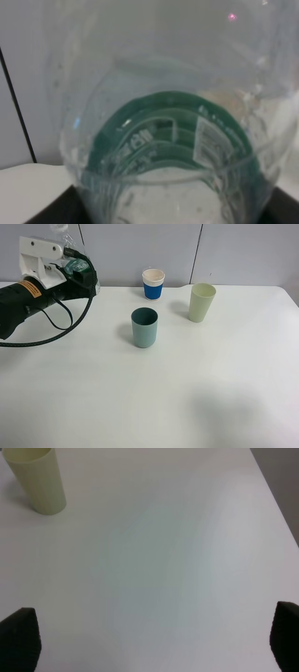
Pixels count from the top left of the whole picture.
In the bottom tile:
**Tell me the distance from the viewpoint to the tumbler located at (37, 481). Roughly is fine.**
The depth is 36 centimeters.

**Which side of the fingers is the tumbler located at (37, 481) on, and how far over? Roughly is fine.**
Should be 13 centimeters to the left.

